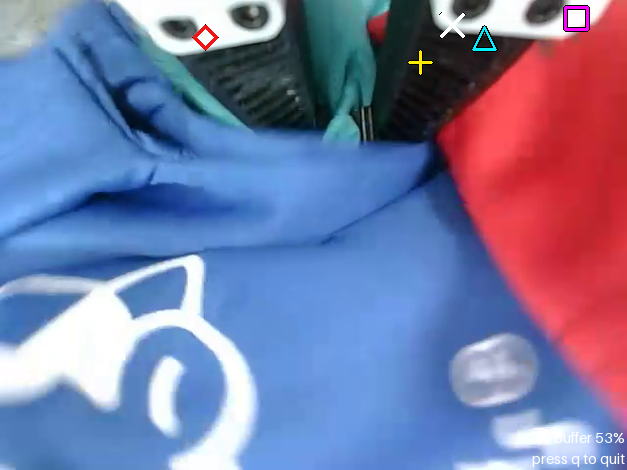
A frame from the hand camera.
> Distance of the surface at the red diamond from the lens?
2.9 inches
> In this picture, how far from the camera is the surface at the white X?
2.8 inches
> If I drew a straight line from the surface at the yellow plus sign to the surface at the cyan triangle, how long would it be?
0.5 inches
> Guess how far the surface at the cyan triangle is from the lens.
3.1 inches
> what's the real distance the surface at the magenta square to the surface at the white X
0.8 inches
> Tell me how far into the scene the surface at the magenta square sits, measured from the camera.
2.8 inches
